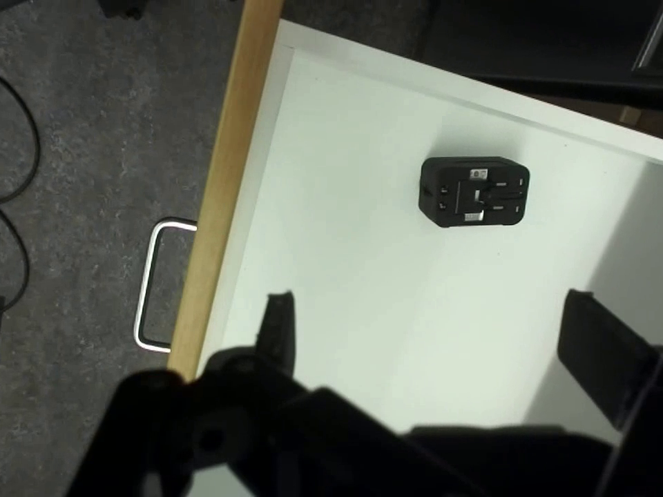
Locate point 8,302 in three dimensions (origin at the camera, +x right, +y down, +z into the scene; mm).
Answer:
(-714, 120, 1117)

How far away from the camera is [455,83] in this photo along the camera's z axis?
31.5 centimetres

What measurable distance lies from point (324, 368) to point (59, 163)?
826 mm

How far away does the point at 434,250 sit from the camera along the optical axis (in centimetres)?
46.5

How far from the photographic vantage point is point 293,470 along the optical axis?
9.7cm

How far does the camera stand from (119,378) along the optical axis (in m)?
1.22

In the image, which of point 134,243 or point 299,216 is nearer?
point 299,216

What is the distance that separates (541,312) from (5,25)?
1.04 m

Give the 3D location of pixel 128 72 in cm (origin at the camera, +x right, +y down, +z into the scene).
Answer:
(-40.3, -35.0, 100.3)

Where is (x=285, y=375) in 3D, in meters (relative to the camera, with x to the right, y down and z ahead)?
(-0.010, 0.028, 0.114)

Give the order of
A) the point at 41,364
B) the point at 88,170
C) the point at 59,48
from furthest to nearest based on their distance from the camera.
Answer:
the point at 41,364
the point at 88,170
the point at 59,48

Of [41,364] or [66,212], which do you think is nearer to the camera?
[66,212]

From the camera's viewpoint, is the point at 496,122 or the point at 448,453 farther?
the point at 496,122

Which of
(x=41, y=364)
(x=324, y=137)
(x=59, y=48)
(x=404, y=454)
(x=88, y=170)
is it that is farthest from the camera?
(x=41, y=364)

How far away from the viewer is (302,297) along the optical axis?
46.7 cm

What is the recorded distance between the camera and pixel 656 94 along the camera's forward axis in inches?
17.05

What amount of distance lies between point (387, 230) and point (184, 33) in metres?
0.76

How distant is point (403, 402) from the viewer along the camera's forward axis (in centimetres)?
52.4

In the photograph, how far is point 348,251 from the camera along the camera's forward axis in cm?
45.5

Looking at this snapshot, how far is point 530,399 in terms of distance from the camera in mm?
545

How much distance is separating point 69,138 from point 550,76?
35.34 inches

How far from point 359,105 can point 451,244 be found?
0.499 feet

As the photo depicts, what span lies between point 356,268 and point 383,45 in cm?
76.0
